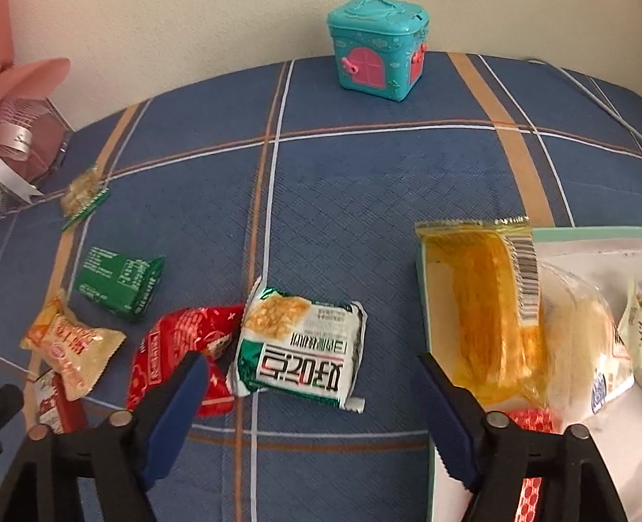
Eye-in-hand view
**Question:** When you look at this picture and think about how far things are from the camera, which would you say is nearer, point column 139, row 444 or point column 180, row 78?
**Answer:** point column 139, row 444

**Question:** In this picture, how far from the camera is point column 363, row 358 (millimeters)? No need to be exact. Leave out the unit.
**Answer:** 172

**Question:** In three-dimensional space, how far apart are point column 363, row 358 and point column 180, row 78 (millimeters)? No need to be exact. Leave out the unit.
**Answer:** 399

**Question:** does the camera sit more than 300 mm from point column 101, row 303
Yes or no?
**Answer:** no

**Question:** Tell which is farther away: point column 223, row 457 or point column 131, row 75.
**Answer:** point column 131, row 75

**Question:** Work out how far point column 223, row 457 is from point column 131, row 75. Give it in millimeters. No need to be exact. Leave out the unit.
**Answer:** 453

